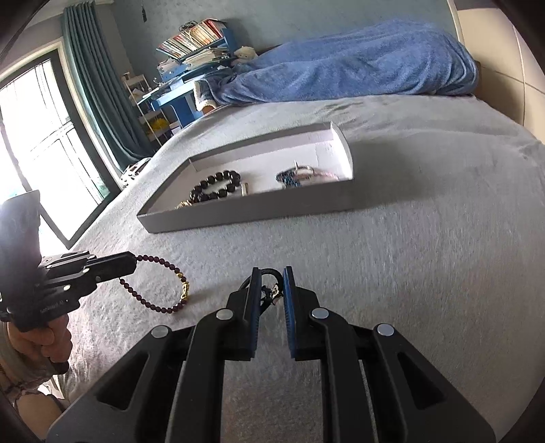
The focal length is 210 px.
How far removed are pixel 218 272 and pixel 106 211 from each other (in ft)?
1.505

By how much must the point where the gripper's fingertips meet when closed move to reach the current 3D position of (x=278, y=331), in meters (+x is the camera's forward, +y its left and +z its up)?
(0.004, -0.005, -0.039)

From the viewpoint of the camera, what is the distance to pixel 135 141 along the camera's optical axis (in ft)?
5.573

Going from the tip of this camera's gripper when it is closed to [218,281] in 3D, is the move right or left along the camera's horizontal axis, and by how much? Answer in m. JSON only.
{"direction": "left", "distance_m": 0.048}

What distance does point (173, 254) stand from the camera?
0.233 meters

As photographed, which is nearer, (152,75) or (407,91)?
(407,91)

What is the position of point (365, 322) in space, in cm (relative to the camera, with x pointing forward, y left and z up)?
(11.8, -6.3, -6.6)

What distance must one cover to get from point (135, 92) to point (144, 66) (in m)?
0.340

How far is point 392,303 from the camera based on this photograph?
0.121 metres

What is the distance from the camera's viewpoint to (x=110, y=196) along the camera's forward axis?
1.721m

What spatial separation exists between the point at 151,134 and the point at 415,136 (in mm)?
2294

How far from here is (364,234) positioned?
174mm

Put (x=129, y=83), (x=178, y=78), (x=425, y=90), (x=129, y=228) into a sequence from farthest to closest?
(x=129, y=83) → (x=178, y=78) → (x=425, y=90) → (x=129, y=228)

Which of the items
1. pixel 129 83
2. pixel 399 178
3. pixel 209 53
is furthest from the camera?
pixel 129 83

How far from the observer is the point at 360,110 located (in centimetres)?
45.6

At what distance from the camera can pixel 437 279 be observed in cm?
11.6

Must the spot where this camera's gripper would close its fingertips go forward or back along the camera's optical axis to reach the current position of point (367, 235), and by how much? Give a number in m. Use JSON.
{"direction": "forward", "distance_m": 0.043}

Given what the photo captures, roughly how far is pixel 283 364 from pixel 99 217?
0.553m

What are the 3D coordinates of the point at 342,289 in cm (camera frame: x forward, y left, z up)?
(14.3, -5.4, -4.8)

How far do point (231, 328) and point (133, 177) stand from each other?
177.1 centimetres

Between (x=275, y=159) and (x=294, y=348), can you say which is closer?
(x=294, y=348)

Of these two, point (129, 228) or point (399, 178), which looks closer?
point (399, 178)

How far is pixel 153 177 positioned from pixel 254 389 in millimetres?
542

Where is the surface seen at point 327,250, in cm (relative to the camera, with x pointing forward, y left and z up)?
(17.4, -4.9, -2.3)

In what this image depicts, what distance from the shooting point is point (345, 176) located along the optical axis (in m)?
0.241

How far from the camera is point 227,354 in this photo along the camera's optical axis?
64mm

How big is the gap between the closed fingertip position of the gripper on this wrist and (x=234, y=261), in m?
0.076
